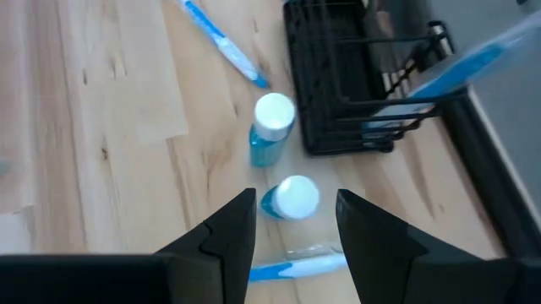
(1) Would packing the toothbrush seen at (232, 51) away shrink the tally of items left of the gripper in the camera's view?
Solution: Yes
(2) With one ping from a sonar on the camera, would it pick up the echo off the blue bottle seen at (271, 127) before the one off the toothbrush seen at (232, 51)?
Solution: Yes
(3) If a flash went off at the camera, which object would its light reach first, the toothbrush seen at (232, 51) or the blue bottle seen at (271, 127)?
Solution: The blue bottle
(4) If the gripper must move away from the toothbrush seen at (232, 51), should it shift left or right in this view?
Solution: Right
